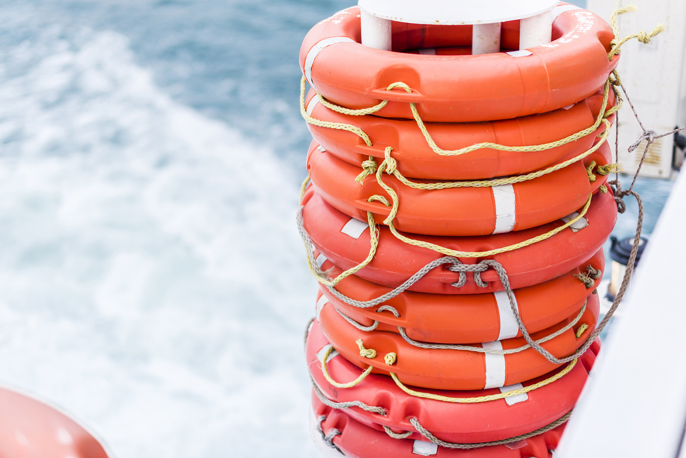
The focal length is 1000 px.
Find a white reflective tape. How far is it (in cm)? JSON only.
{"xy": [317, 51], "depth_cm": 239.5}
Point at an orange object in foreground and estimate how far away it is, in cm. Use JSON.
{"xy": [456, 75], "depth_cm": 219.2}
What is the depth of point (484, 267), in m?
2.31
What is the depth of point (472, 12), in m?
2.31
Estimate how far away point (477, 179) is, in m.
2.28
